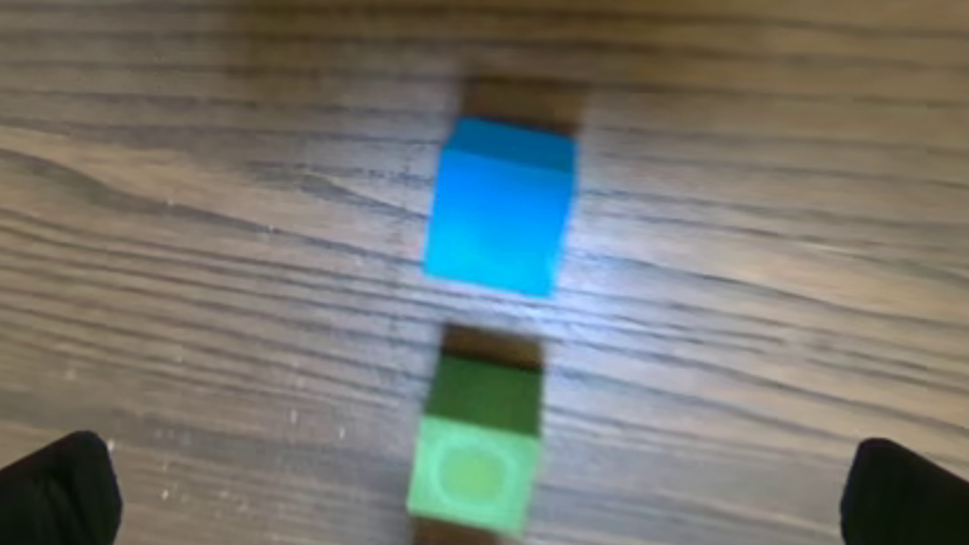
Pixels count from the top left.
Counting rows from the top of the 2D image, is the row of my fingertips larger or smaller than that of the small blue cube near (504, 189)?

larger

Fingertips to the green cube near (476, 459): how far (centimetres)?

6.6 cm

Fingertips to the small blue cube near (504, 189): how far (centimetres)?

5.8 cm

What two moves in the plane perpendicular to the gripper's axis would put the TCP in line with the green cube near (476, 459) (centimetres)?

0.1 cm left and 4.8 cm down

